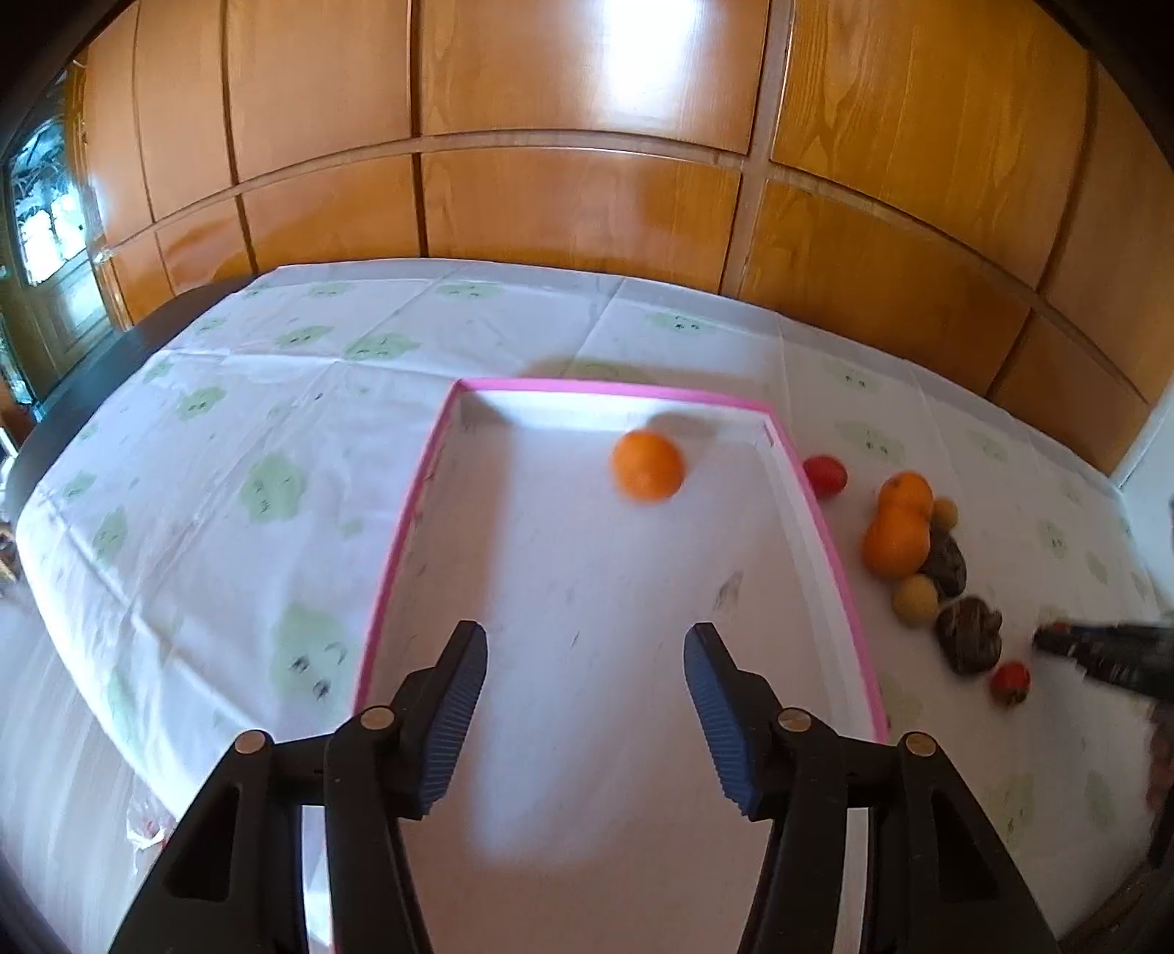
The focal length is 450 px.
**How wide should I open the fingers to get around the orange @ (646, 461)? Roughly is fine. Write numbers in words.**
thirty-seven millimetres

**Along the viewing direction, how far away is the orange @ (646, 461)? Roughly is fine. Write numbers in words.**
two hundred eighteen millimetres

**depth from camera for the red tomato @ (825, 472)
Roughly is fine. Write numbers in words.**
two hundred thirty-five millimetres

